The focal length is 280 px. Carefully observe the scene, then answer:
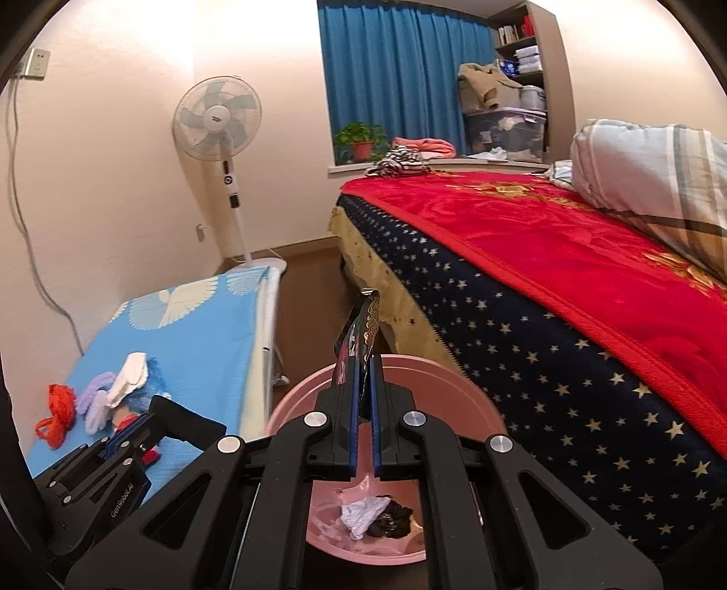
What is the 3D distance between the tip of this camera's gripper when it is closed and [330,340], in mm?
882

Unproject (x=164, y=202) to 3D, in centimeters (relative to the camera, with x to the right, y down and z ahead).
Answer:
(-81.1, -39.1, 87.8)

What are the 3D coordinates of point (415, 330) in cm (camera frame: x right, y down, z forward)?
(8.3, 5.1, 44.0)

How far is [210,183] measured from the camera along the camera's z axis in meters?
1.363

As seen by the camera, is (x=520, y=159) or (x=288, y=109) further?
(x=520, y=159)

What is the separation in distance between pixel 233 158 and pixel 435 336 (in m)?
1.520

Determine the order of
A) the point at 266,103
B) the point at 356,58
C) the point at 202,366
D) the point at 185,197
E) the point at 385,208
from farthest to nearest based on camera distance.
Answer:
the point at 356,58, the point at 266,103, the point at 185,197, the point at 385,208, the point at 202,366

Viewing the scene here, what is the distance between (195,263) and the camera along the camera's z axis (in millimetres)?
1163

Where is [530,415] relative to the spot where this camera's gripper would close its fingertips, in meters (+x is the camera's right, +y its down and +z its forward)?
(0.147, 0.068, 0.070)

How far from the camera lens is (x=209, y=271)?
1352mm

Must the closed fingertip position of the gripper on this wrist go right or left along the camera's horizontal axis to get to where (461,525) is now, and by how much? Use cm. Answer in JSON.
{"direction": "right", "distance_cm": 1.8}

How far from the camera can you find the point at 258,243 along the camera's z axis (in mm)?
1600

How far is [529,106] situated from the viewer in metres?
1.672

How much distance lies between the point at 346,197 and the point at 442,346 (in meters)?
0.787

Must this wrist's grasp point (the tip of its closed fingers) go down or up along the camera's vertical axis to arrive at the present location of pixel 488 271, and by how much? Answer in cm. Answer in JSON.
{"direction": "up", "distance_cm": 6.4}

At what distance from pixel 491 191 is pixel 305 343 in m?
0.776

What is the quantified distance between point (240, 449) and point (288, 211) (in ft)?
5.459

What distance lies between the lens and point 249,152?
1.337 metres

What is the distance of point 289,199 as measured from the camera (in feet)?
5.062

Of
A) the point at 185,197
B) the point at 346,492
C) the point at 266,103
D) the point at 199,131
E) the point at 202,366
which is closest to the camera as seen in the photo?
the point at 202,366

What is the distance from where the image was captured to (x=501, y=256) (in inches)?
10.81

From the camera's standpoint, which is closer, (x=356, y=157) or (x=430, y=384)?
(x=430, y=384)

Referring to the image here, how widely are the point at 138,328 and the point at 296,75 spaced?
154.3 centimetres

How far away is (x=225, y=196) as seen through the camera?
142.2 cm

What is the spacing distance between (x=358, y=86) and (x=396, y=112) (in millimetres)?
391

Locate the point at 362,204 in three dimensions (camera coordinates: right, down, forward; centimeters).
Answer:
(-0.3, -25.6, 73.3)

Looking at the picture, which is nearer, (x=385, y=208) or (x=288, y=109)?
(x=385, y=208)
